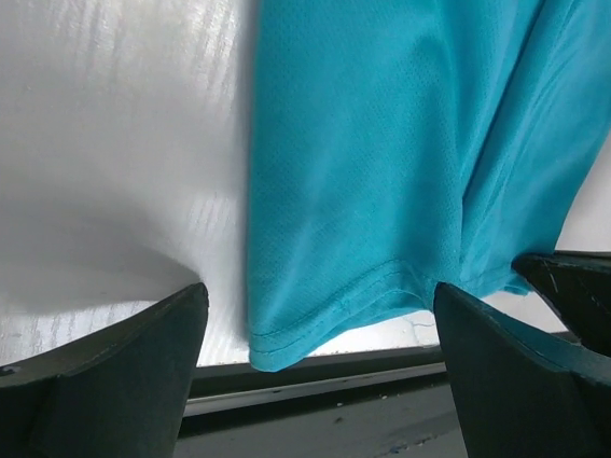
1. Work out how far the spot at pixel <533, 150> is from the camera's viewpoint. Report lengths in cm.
21.5 centimetres.
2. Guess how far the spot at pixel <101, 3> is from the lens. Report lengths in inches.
Around 3.8 inches.
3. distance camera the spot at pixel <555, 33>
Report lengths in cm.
Depth: 16.7 centimetres.
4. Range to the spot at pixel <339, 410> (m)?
0.244 metres or so.
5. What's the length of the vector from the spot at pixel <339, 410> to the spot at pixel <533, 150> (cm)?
Around 17.9 centimetres.
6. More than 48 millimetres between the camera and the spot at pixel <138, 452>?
yep
